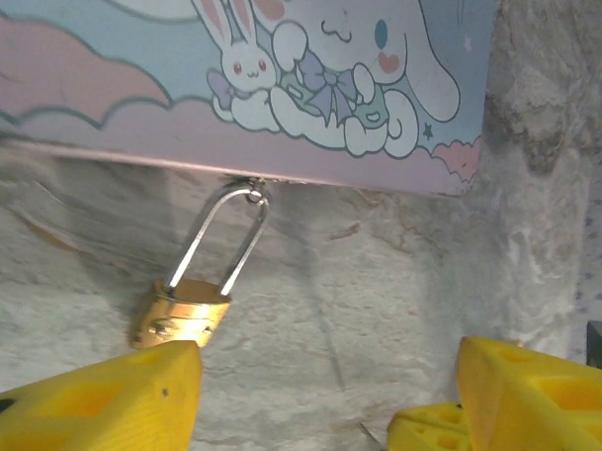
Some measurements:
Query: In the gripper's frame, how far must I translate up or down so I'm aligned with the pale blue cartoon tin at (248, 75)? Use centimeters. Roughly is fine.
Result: 6 cm up
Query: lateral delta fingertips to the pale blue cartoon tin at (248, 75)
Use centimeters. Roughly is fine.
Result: 2 cm to the left
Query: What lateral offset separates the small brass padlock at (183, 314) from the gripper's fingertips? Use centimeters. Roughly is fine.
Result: 5 cm to the left
